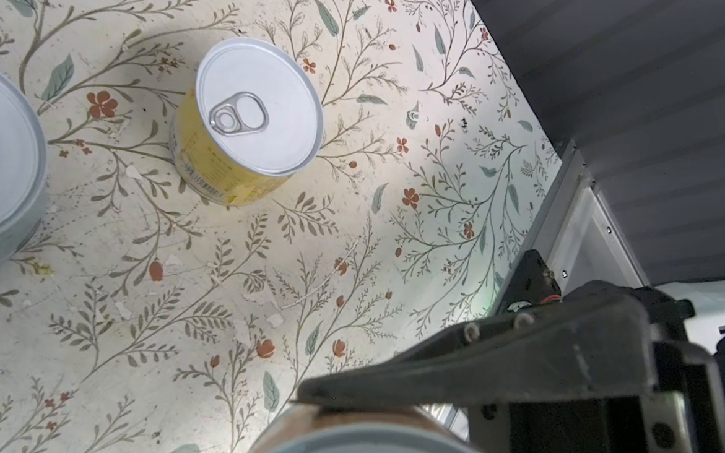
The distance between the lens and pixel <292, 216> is 30.1 centimetres.
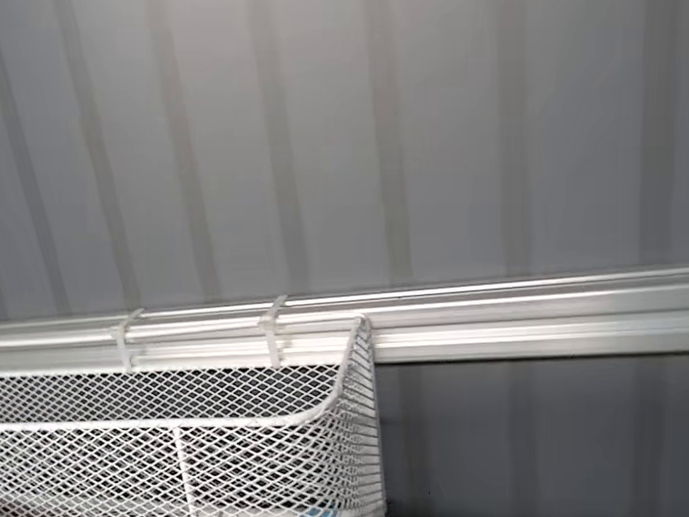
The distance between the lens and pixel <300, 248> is 35.6 centimetres.
